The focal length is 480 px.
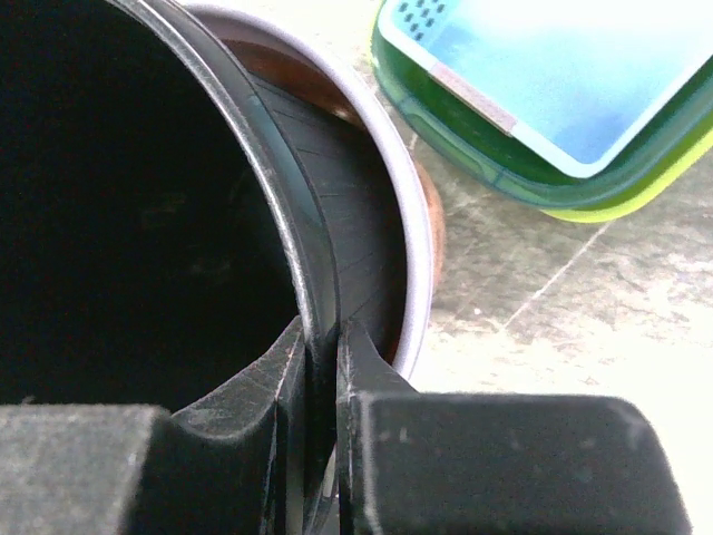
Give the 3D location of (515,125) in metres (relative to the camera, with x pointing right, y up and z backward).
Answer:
(0.113, 0.101, -0.345)

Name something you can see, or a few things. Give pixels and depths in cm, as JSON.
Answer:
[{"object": "large container", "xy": [89, 201], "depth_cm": 25.5}]

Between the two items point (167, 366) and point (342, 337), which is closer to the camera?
point (342, 337)

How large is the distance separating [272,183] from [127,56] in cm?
11.1

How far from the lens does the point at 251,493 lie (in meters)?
0.056

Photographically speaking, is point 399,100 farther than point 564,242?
No

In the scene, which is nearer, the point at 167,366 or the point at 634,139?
the point at 167,366

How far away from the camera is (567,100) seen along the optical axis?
0.418m

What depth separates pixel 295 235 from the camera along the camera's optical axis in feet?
0.377

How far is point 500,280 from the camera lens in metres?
0.458

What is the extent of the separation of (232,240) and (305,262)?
0.674 feet

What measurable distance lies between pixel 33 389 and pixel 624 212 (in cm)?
39.8

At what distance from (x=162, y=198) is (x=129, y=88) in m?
0.083

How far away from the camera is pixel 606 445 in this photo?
0.107 ft

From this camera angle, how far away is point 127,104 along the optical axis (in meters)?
0.215

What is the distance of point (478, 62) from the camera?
0.445m

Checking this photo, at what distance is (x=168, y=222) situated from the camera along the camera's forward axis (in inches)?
11.29

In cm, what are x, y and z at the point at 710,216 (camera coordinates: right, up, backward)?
(29.7, 4.3, -40.8)
